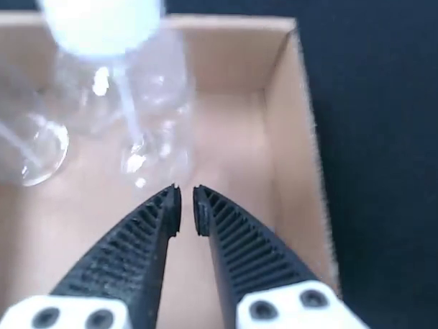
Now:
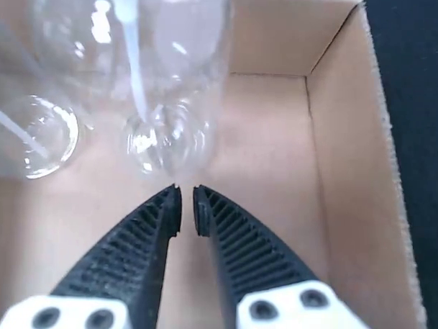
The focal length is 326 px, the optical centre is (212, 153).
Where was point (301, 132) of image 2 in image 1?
[258, 139]
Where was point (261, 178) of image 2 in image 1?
[225, 178]
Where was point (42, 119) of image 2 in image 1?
[36, 134]
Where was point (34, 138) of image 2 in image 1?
[30, 149]
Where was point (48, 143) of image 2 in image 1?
[42, 154]
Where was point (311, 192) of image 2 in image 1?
[266, 188]
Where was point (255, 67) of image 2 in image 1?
[217, 85]
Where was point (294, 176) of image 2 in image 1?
[252, 175]
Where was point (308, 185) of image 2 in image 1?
[264, 182]
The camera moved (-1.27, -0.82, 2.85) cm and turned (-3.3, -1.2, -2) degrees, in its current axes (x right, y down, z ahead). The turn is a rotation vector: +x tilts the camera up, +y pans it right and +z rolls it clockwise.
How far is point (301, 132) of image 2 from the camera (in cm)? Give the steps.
Same point in image 1: (258, 139)
Lens distortion: small
Without the rotation = (258, 139) rotated by (3.3, 1.2, 2) degrees = (266, 122)
Disparity in x = 266 - 301 = -35 px
Pixels from centre = 266 - 212 = 54 px
Depth = (focal length * move right - pixels from centre * move ahead) / disparity = (326 * (-1.27) - 54 * 2.85) / (-35) = (-414.02 - 153.9) / (-35) = -567.92 / (-35) = 16.2 cm
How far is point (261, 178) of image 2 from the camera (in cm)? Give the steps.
Same point in image 1: (225, 178)
Lens distortion: small
Without the rotation = (225, 178) rotated by (3.3, 1.2, 2) degrees = (231, 160)
Disparity in x = 231 - 261 = -30 px
Pixels from centre = 231 - 212 = 19 px
Depth = (focal length * move right - pixels from centre * move ahead) / disparity = (326 * (-1.27) - 19 * 2.85) / (-30) = (-414.02 - 54.15) / (-30) = -468.17 / (-30) = 15.6 cm
